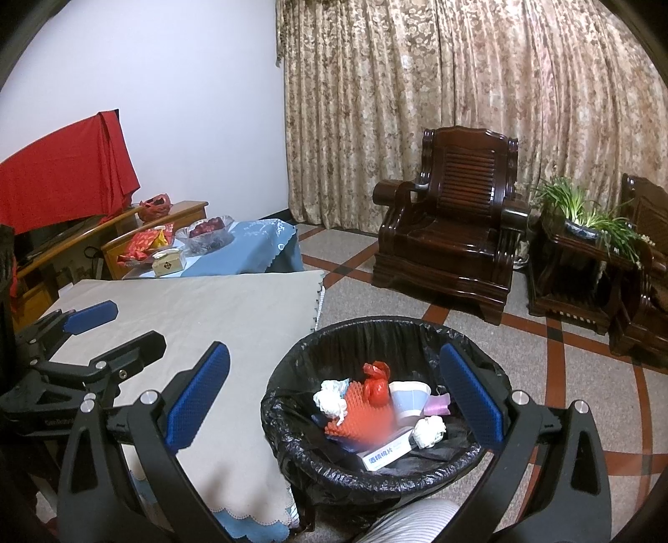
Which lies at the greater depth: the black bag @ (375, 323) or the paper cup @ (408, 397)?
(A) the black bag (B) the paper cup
(A)
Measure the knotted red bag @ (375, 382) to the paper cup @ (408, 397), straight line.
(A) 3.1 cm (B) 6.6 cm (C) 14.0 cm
(B)
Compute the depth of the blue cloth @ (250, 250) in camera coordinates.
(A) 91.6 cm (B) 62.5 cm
(A)
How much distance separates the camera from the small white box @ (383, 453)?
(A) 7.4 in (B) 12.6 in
(B)
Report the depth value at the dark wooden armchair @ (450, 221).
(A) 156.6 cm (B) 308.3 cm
(A)
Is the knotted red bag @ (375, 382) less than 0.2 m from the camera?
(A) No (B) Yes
(A)
